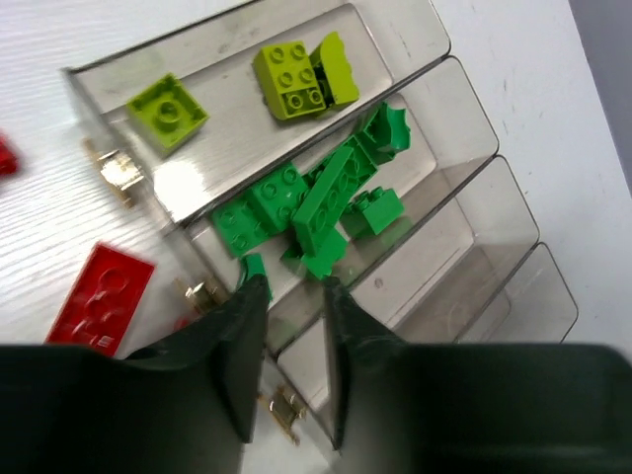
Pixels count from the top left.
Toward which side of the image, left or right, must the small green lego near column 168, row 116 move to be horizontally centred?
right
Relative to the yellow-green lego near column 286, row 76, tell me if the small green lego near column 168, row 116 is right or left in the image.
left
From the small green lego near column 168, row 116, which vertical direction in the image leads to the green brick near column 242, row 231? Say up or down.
down
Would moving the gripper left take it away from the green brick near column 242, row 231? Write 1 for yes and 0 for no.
0
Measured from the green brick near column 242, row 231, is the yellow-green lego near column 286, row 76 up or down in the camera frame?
up
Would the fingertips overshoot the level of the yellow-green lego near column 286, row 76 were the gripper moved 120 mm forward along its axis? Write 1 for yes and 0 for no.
0
